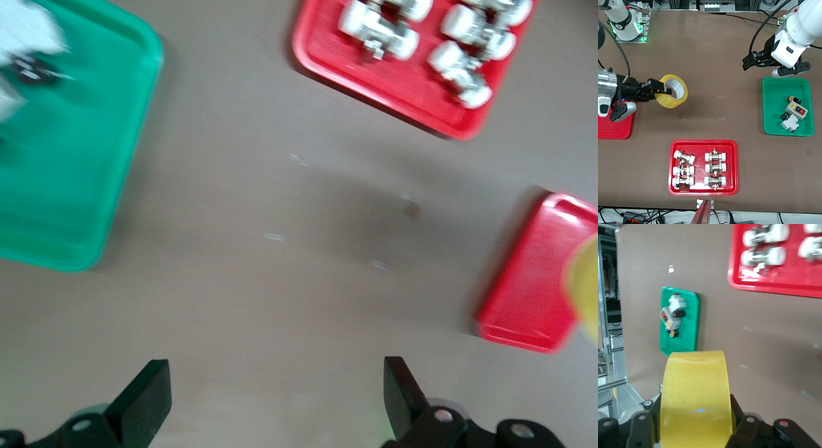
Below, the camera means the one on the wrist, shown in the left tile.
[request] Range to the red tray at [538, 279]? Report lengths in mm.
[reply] ~778 mm.
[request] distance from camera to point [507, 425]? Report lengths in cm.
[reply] ~9.8 cm.
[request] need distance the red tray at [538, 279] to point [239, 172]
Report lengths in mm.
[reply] ~681 mm.
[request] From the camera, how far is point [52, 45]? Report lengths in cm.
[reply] ~38.9 cm.
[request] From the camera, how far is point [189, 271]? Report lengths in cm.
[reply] ~55.6 cm.
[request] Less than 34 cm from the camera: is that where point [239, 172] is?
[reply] Nope.
